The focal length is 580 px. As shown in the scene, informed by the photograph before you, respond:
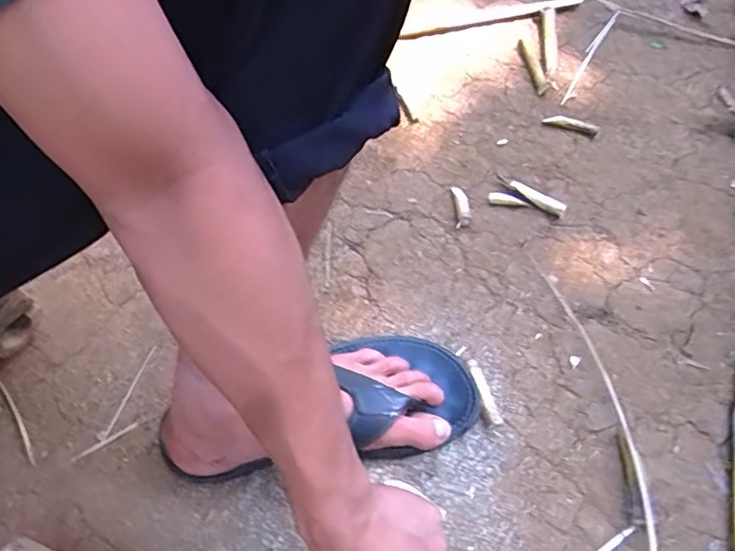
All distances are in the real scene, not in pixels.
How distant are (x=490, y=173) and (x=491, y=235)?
90mm

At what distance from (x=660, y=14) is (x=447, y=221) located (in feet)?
1.609

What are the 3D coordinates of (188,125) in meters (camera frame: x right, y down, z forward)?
(-0.074, -0.062, 0.235)

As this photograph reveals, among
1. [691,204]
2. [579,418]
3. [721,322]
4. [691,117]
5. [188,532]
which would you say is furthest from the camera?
[691,117]

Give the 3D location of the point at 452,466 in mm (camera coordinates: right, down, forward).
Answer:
(76, 171, 517)

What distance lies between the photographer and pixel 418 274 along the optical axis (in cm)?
60.8

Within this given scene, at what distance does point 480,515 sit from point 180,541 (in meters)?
0.255

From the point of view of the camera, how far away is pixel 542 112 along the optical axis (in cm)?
72.8

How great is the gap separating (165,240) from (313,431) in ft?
0.448

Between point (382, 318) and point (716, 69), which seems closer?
point (382, 318)

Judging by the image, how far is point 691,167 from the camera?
2.306 ft

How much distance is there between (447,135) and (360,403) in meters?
0.384

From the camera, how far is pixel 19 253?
1.136 feet

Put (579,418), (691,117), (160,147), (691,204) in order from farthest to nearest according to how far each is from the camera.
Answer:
(691,117)
(691,204)
(579,418)
(160,147)

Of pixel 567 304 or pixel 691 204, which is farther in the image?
pixel 691 204

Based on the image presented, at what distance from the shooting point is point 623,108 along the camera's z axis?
2.395 feet

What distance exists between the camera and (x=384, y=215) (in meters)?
0.645

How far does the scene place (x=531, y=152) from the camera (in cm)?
70.1

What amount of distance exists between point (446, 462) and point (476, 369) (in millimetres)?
92

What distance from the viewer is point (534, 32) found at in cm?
80.3

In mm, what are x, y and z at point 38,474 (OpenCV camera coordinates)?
(-295, 179, 504)

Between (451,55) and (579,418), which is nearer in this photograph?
(579,418)

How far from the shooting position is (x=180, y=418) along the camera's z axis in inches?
17.06
